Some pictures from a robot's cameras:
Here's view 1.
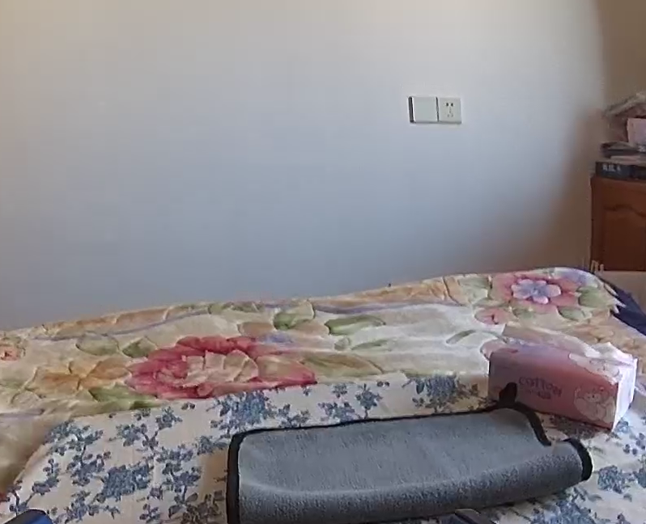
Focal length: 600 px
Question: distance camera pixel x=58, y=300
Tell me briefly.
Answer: Approximately 1.775 m.

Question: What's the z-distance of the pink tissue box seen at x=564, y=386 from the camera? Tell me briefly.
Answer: Estimated at 0.592 m.

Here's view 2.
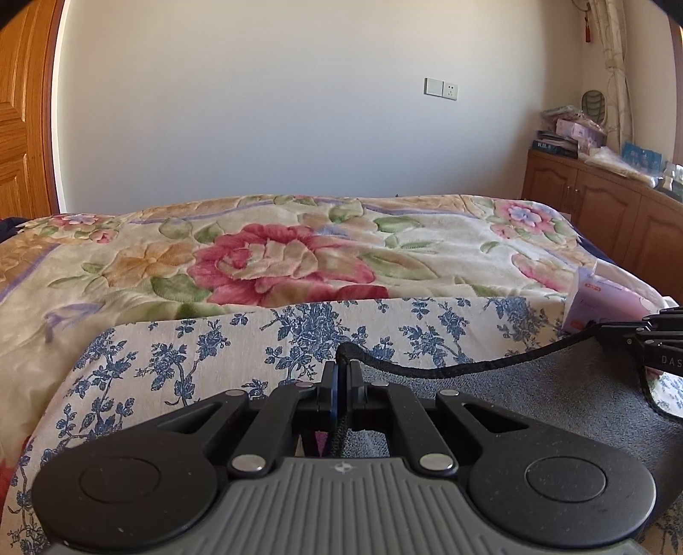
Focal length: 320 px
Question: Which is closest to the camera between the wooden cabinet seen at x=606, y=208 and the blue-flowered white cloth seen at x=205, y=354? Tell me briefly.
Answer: The blue-flowered white cloth is the nearer one.

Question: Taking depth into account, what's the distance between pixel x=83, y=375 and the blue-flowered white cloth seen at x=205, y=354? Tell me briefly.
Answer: Close to 0.118 m.

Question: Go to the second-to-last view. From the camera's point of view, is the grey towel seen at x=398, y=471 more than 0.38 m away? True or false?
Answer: true

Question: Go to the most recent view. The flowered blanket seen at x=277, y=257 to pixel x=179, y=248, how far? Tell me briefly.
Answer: The distance is about 0.172 m.

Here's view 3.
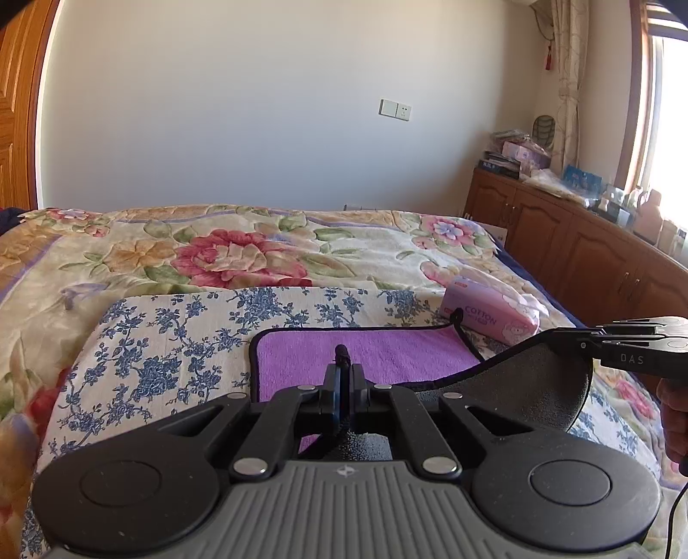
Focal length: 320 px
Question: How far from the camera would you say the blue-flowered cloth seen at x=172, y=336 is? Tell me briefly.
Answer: Close to 0.340 m.

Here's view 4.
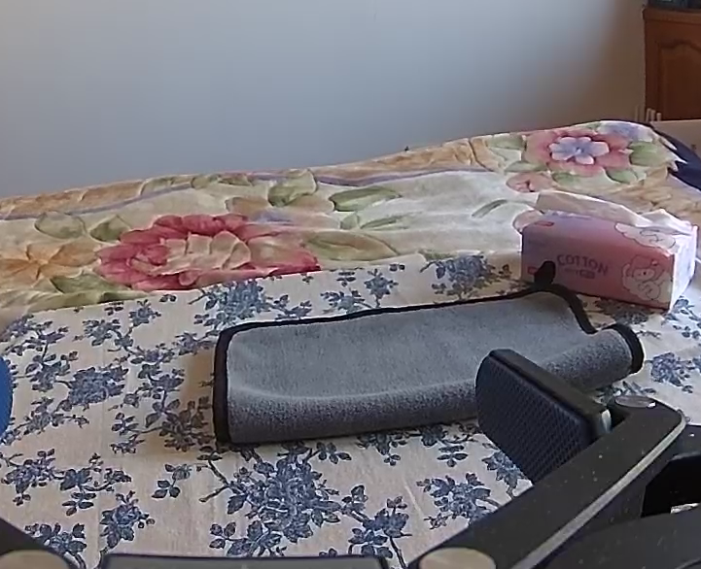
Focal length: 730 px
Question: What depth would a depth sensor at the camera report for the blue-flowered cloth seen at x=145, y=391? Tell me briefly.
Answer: Roughly 0.525 m.

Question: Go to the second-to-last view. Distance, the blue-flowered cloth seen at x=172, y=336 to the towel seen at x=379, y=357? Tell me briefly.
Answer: My estimate is 0.248 m.

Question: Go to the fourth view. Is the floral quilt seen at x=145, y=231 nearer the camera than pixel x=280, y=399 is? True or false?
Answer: false

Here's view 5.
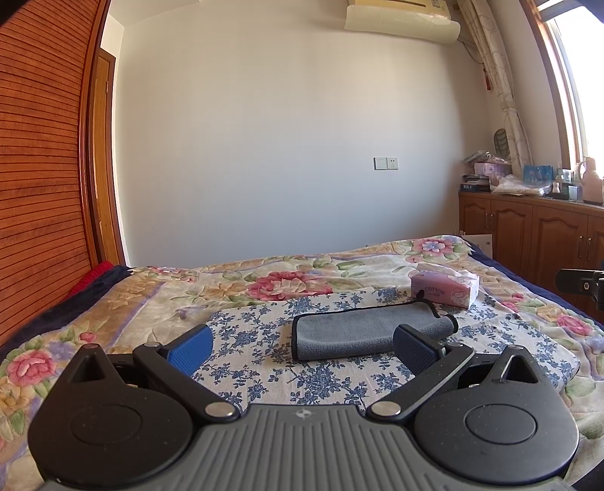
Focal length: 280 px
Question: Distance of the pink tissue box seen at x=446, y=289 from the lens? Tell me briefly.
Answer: 0.583 m, roughly.

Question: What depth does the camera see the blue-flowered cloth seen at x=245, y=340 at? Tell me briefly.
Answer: 0.528 m.

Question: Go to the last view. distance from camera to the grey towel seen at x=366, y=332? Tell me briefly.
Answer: The depth is 0.502 m.

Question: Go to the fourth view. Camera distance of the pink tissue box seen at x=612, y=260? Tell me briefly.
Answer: Roughly 0.625 m from the viewpoint.

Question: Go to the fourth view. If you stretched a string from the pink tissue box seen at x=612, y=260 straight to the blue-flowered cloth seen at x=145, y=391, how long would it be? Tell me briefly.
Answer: I'd say 0.412 m.

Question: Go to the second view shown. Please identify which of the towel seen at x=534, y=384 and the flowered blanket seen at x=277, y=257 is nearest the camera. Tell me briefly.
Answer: The towel.

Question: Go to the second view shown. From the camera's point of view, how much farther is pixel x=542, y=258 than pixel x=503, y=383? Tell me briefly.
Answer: 0.315 m, approximately.

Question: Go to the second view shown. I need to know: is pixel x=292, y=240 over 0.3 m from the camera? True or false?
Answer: true

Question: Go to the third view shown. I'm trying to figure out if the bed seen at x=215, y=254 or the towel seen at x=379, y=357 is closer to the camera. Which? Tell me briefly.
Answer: The towel is in front.

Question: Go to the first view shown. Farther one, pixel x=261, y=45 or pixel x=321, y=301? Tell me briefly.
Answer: My answer is pixel x=261, y=45.

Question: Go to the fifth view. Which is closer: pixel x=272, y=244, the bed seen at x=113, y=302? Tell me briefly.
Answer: The bed seen at x=113, y=302 is nearer.

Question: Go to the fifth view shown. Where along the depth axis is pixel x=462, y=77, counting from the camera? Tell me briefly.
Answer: About 1.605 m.

